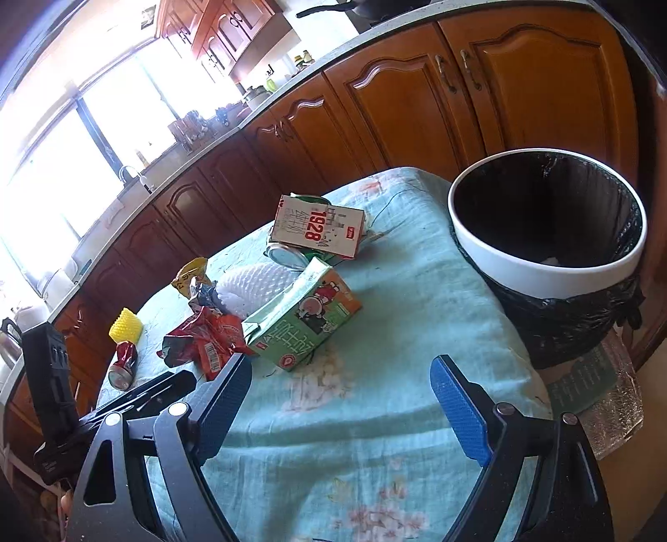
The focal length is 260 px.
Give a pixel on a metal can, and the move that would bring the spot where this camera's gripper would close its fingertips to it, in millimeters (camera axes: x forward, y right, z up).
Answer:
[288, 257], offset (141, -55, 68)

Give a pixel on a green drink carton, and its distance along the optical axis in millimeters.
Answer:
(304, 321), 190 millimeters

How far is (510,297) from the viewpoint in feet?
0.50

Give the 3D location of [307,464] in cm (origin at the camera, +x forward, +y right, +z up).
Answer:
(13.3, -2.0, -11.2)

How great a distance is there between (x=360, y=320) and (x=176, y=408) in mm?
152

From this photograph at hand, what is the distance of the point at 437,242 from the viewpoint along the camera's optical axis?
0.680ft

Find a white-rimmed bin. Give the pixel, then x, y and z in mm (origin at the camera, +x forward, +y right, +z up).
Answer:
(550, 267), at (116, 128, 11)

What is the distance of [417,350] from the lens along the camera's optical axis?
0.509ft

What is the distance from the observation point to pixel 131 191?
1356 millimetres

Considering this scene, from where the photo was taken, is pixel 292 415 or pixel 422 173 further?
pixel 422 173

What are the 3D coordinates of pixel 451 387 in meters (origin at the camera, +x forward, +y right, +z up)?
(0.088, 0.044, -0.040)

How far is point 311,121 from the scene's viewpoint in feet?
2.99

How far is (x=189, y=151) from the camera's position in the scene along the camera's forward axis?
1458 mm

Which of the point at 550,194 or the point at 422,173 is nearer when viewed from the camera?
the point at 550,194

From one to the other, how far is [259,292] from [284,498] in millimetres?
167

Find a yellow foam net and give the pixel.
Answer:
(126,329)

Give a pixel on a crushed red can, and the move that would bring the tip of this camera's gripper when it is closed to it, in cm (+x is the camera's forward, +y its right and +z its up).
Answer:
[124, 363], offset (20.6, -39.9, -10.7)

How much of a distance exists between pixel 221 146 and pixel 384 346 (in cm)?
162.1

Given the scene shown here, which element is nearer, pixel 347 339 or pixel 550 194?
pixel 347 339

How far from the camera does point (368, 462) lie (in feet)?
0.40

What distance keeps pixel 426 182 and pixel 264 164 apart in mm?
1439

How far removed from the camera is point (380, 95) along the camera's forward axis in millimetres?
621
